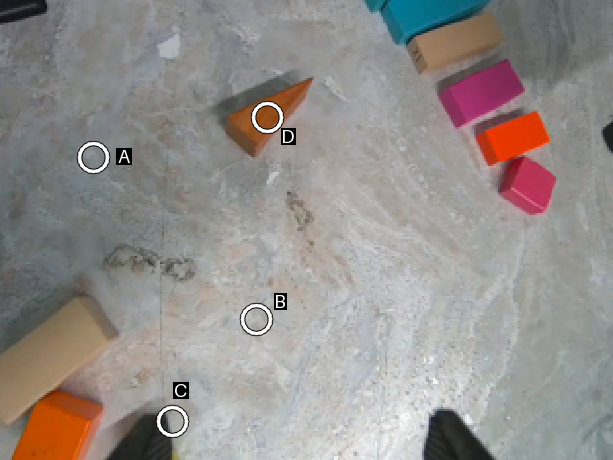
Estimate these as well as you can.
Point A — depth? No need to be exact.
about 26 cm

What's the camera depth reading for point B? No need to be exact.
about 28 cm

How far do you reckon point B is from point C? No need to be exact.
about 7 cm

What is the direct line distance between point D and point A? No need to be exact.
about 11 cm

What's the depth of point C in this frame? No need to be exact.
about 26 cm

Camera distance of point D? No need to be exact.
about 26 cm

